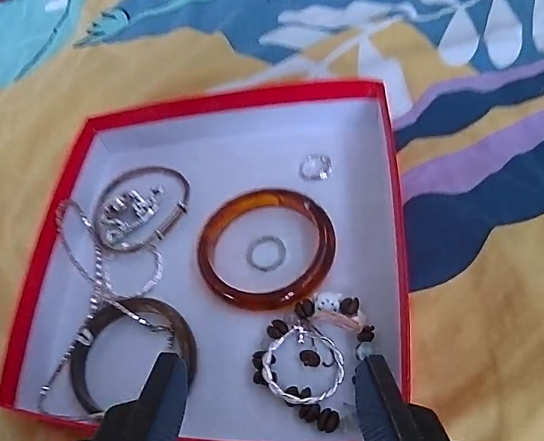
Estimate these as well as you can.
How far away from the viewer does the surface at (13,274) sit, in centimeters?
28.7
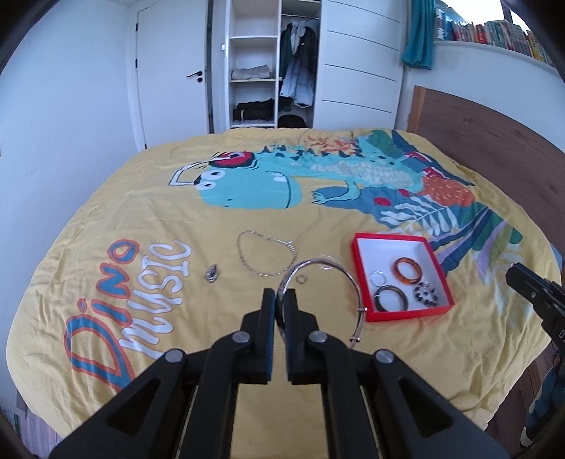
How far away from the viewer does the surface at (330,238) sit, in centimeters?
51.3
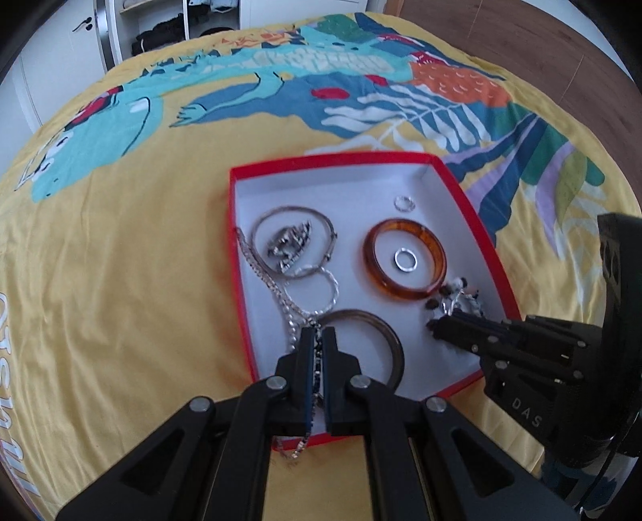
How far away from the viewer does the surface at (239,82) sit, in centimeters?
32.1
